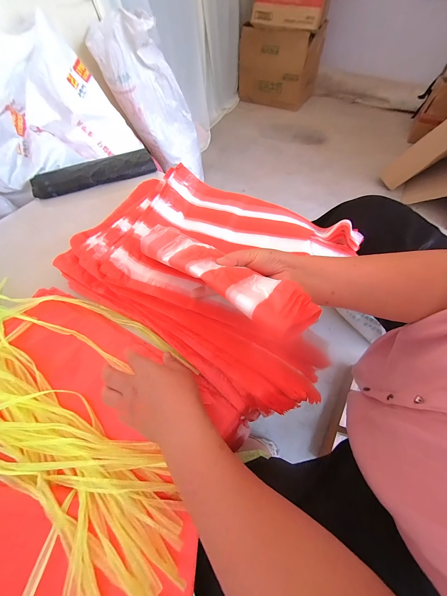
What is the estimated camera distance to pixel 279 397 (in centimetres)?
31.4

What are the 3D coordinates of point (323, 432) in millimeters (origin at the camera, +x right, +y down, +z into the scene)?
(306, 410, 678)

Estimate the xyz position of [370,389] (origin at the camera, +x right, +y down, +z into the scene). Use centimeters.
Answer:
(25.5, 15.8, 38.4)

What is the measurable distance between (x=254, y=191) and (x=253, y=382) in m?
1.291

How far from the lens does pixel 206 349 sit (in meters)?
0.347

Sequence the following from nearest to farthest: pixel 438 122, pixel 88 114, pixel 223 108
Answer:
pixel 88 114
pixel 438 122
pixel 223 108

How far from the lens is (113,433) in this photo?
32.6 cm

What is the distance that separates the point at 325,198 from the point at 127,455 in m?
1.429

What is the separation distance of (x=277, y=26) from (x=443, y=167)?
4.774 feet

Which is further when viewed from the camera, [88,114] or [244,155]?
[244,155]

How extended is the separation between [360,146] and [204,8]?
1.345 metres

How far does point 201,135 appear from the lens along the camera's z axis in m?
1.542

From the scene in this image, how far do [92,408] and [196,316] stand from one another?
21.5cm

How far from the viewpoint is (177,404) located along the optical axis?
0.850 ft

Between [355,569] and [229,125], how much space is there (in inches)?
87.72

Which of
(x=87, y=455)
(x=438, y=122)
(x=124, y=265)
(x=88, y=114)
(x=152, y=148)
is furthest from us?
(x=438, y=122)

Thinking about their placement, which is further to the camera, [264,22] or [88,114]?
[264,22]

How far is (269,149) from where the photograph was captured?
62.79 inches

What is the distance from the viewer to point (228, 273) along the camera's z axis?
10.83 inches

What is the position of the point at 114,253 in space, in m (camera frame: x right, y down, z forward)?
(-0.193, -0.078, 0.392)

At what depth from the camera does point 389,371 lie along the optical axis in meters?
0.354

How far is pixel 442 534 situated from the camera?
0.579 feet

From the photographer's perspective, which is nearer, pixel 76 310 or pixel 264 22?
pixel 76 310
